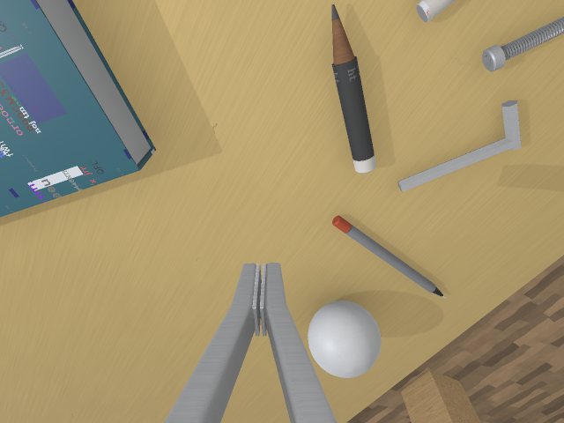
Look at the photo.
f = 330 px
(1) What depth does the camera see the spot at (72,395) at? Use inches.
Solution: 13.4
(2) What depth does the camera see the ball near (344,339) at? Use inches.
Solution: 9.3
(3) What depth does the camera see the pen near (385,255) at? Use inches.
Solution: 9.7
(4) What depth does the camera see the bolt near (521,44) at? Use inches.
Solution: 6.8
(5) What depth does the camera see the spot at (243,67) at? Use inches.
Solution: 7.2
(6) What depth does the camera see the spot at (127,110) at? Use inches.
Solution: 7.4
